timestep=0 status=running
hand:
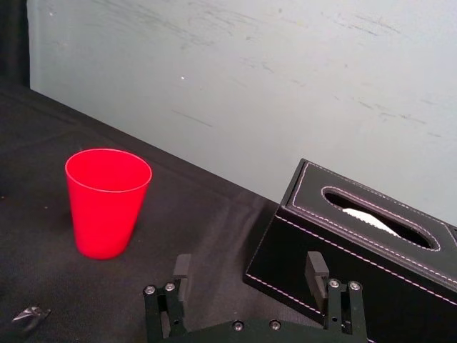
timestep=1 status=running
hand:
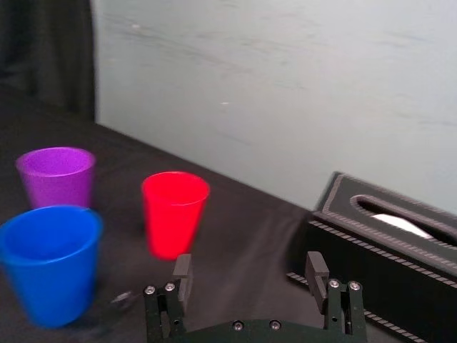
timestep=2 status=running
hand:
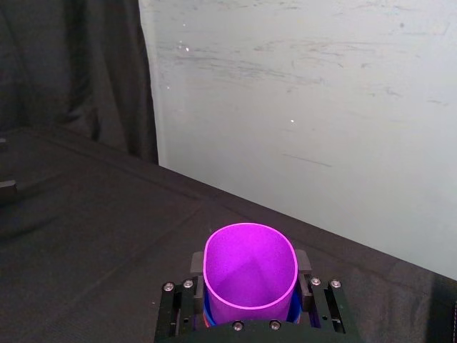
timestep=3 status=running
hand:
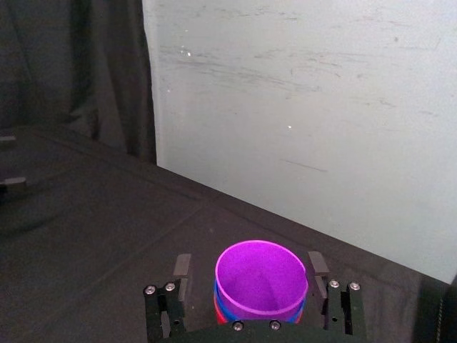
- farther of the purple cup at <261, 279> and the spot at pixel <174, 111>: the spot at pixel <174, 111>
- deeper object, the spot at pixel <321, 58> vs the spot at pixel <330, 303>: the spot at pixel <321, 58>
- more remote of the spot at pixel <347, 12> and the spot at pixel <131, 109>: the spot at pixel <131, 109>
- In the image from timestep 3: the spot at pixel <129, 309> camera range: 28 centimetres
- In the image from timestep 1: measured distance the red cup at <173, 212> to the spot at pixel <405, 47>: 59 centimetres
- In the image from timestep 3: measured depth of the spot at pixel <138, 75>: 82 centimetres
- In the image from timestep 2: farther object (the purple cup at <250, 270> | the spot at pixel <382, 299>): the spot at pixel <382, 299>
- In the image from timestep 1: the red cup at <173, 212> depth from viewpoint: 26 centimetres
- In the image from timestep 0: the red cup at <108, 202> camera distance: 20 centimetres
